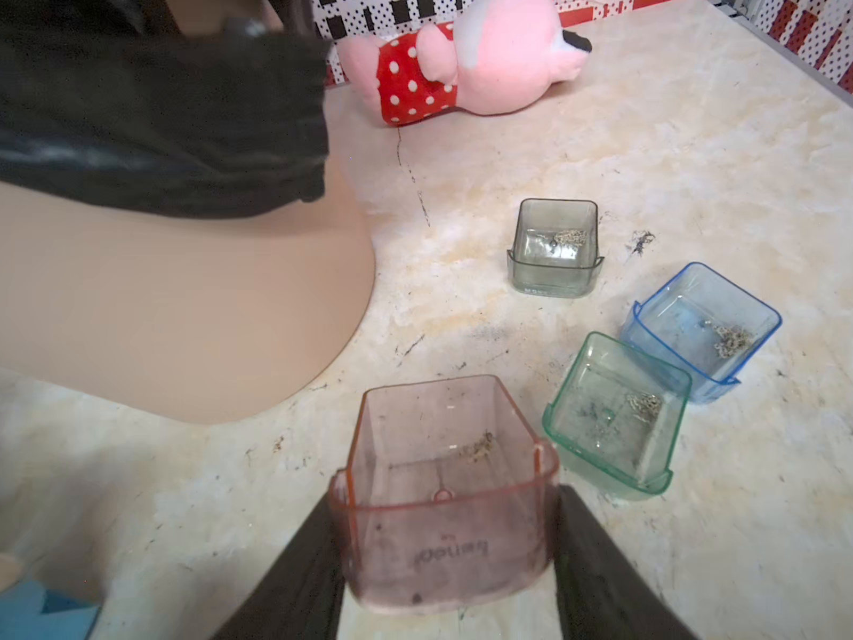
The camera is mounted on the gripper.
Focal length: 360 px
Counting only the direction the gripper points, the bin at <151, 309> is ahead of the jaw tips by 2.6 in.
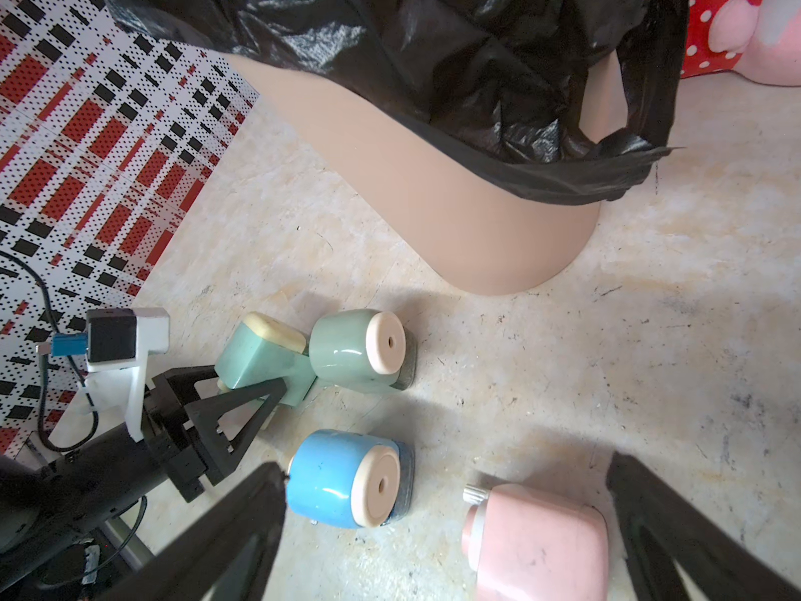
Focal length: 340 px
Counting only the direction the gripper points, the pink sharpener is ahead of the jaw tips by 1.7 in.
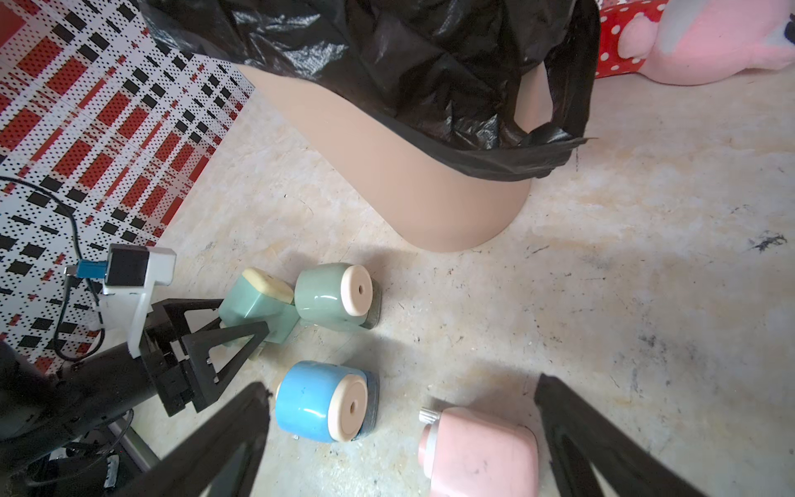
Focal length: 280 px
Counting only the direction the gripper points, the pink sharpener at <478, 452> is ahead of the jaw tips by 1.8 in.
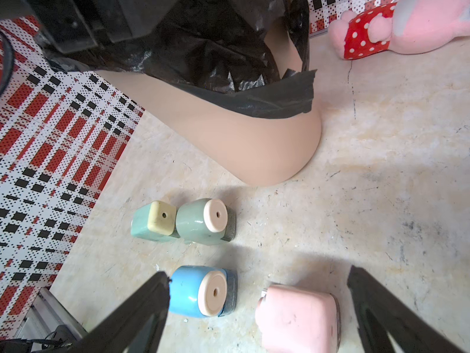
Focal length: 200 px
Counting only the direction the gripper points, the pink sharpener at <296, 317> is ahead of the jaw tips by 2.0 in.
